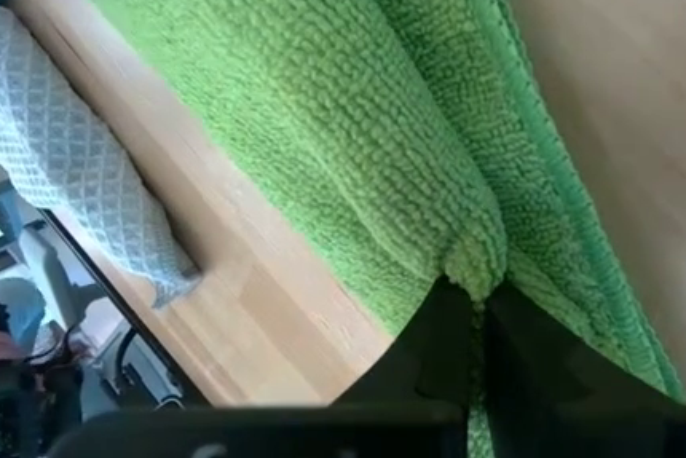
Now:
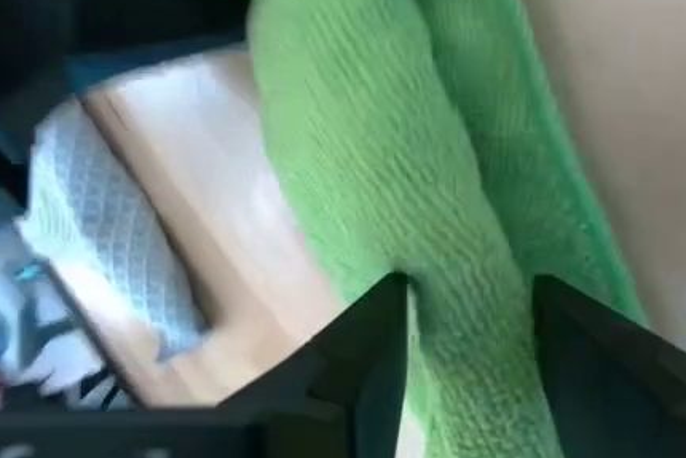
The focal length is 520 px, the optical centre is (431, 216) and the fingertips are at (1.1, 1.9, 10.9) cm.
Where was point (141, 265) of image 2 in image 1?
[115, 210]
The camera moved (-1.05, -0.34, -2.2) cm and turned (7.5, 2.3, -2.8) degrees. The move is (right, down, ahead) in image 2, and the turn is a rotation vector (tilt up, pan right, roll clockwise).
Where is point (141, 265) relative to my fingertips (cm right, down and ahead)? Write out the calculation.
Match in image 1: (115, 210)
Lens distortion: small
Without the rotation = (115, 210) rotated by (-7.5, -2.3, 2.8) degrees = (83, 263)
Shift in x = 83 - 141 = -58 px
Pixels from centre = 83 - 431 = -348 px
Depth = (focal length · move right - pixels from centre · move ahead) / shift = (520 · (-1.05) - (-348) · (-2.2)) / (-58) = (-546 - 765.6) / (-58) = -1311.6 / (-58) = 22.6 cm
Right of the camera = (x - centre x) · depth / focal length = (141 - 431) · 22.6 / 520 = -12.6 cm
Down from the camera = (y - centre y) · depth / focal length = (265 - 216) · 22.6 / 520 = 2.1 cm
Offset = (right, down, depth) - fingertips = (-12.6, 2.1, 22.6) - (1.1, 1.9, 10.9) = (-13.7, 0.2, 11.7) cm
If I closed now, would that point be between the fingertips? no
